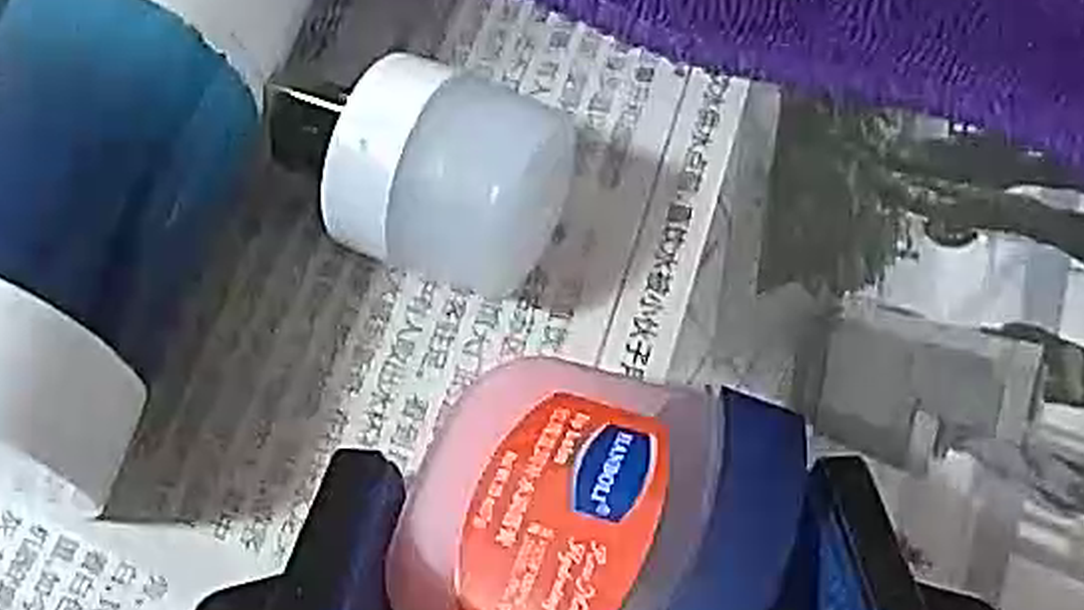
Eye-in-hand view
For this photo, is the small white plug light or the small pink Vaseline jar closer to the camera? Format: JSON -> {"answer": "small pink Vaseline jar"}
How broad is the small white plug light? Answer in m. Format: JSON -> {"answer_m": 0.026}
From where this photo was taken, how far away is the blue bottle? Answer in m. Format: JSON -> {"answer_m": 0.118}
